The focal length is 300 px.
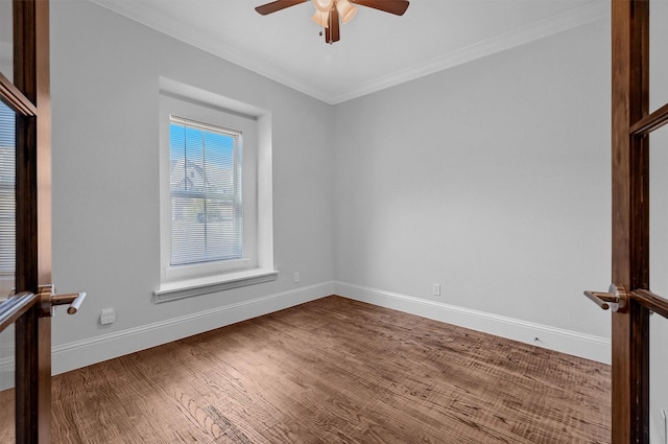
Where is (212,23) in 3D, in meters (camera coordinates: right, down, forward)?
(-1.01, -1.65, 2.48)

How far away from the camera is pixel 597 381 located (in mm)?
1928

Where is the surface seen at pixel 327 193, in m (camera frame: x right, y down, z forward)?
(-0.09, -0.37, 3.93)

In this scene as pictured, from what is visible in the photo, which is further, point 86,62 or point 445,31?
point 445,31

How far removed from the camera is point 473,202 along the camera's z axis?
9.29 ft

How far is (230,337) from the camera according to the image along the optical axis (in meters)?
2.62

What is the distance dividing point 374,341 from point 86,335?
2160 mm

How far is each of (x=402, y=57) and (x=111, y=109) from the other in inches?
102

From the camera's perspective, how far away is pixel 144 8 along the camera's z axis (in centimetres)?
229

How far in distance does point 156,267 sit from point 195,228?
2.10ft

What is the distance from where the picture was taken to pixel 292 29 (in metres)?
2.54

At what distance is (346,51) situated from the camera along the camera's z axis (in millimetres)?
2889

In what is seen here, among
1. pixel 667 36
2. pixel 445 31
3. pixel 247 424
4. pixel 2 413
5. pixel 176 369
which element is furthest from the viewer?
pixel 445 31

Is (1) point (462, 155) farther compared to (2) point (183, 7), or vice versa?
(1) point (462, 155)

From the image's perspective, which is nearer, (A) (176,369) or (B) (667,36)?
(B) (667,36)

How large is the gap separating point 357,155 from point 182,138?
6.45 feet

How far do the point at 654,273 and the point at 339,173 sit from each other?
3.45 m

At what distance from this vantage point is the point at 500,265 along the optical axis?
2680 mm

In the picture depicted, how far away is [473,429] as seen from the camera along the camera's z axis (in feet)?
4.91

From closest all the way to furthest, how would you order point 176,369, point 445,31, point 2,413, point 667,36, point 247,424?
point 2,413
point 667,36
point 247,424
point 176,369
point 445,31

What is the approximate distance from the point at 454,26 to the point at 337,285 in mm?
3037

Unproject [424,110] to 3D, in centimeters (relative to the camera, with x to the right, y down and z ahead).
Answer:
(96, -118, 314)

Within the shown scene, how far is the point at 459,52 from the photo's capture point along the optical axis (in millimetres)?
2836
